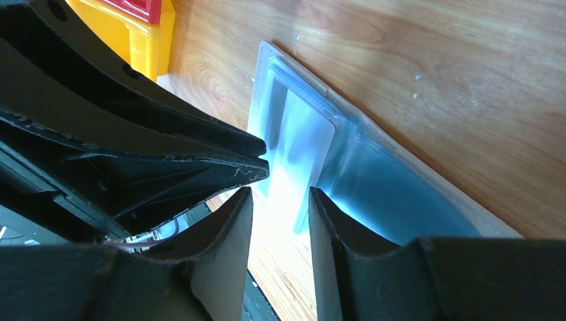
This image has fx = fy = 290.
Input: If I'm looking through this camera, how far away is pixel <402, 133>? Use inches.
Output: 4.4 inches.
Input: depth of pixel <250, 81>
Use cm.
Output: 19.6 centimetres.
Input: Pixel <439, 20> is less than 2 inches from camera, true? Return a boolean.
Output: False
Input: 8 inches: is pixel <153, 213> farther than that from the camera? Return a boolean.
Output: False
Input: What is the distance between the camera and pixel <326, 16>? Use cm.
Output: 12.7 centimetres.
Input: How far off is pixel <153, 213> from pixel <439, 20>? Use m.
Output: 0.152 metres.
